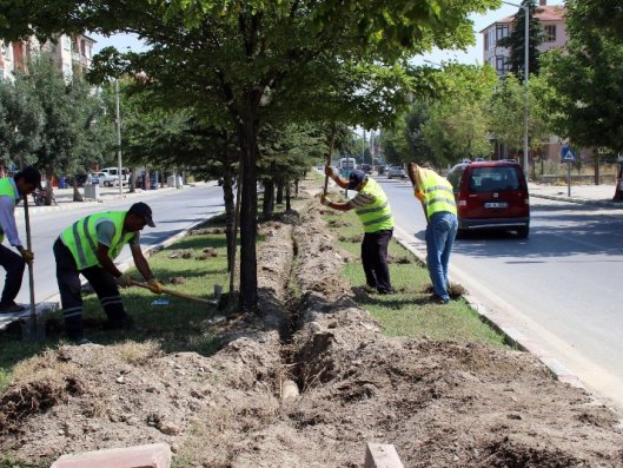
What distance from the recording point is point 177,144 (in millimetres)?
14714

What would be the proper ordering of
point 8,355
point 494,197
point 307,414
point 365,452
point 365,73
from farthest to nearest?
point 494,197 → point 365,73 → point 8,355 → point 307,414 → point 365,452

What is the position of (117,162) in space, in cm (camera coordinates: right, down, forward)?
(-1408, -521, 5852)

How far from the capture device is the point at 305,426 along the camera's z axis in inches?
215

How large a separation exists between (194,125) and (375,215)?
5.43 m

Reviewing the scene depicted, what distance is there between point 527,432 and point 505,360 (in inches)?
84.6

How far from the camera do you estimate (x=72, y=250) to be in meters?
7.86

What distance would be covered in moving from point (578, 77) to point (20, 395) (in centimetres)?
2867

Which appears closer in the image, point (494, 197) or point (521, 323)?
point (521, 323)

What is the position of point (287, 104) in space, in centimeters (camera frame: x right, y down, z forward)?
(-27, -148, 936)

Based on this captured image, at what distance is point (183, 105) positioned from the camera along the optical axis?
31.0 ft

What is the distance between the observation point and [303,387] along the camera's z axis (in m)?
6.98

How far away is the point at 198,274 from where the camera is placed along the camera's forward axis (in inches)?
509

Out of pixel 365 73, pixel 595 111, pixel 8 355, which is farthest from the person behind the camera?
pixel 595 111

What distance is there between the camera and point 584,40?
30.4 metres

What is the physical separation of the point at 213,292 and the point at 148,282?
251 centimetres

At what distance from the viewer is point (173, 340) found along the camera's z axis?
25.1 feet

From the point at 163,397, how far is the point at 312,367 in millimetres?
1946

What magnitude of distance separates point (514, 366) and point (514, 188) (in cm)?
1278

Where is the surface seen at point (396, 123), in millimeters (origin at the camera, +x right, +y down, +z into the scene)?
(992, -1298, 9629)

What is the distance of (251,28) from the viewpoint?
29.3ft

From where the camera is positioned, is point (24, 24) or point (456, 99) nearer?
point (24, 24)

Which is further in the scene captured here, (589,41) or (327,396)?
(589,41)
